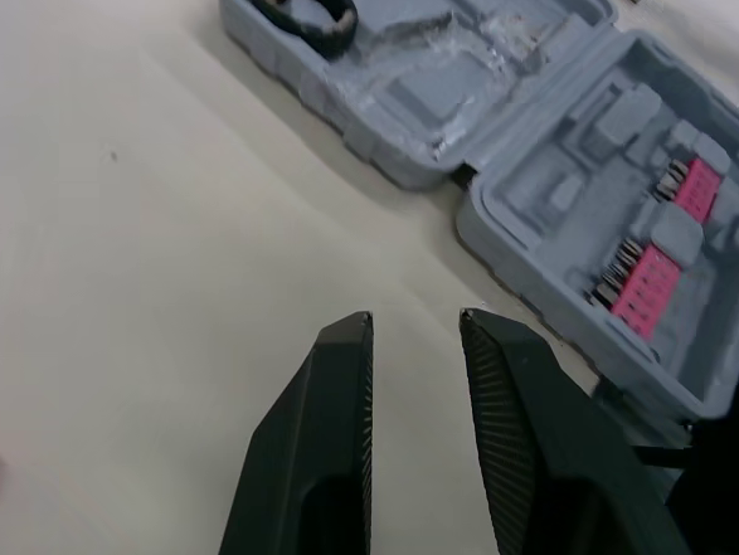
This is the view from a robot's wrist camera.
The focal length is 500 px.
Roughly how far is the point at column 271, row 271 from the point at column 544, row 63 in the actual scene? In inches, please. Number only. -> 6.8
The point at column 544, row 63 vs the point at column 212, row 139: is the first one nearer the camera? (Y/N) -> N.
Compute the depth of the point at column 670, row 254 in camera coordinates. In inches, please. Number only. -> 7.7
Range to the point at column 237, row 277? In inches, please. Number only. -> 6.2
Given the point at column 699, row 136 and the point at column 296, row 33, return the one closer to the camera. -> point at column 296, row 33
